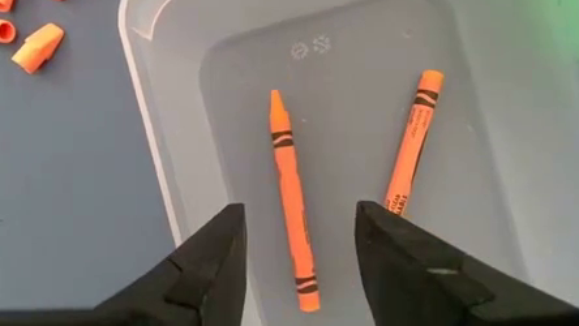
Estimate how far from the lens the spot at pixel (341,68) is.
18.2cm

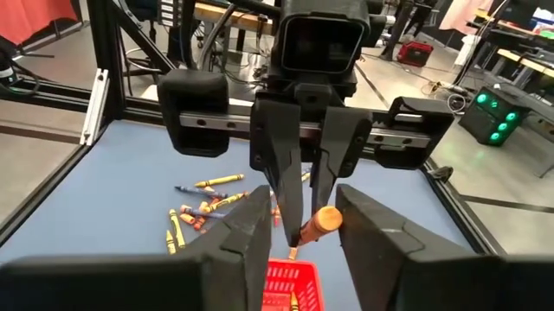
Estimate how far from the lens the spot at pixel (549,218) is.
234.9cm

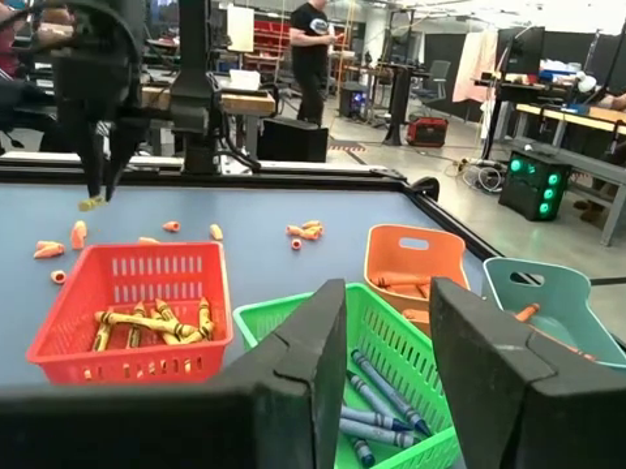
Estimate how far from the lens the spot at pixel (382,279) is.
45.6cm

